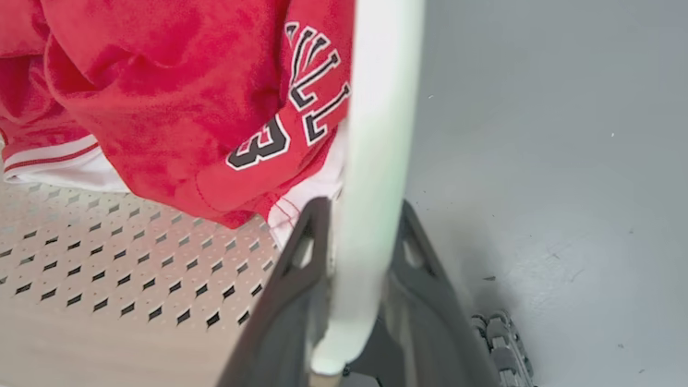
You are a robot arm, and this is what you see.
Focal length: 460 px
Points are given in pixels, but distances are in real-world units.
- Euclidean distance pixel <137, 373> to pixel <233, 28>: 14 cm
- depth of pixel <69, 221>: 23 cm
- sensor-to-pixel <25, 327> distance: 19 cm
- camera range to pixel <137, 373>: 17 cm
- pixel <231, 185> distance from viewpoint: 19 cm
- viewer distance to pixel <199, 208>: 21 cm
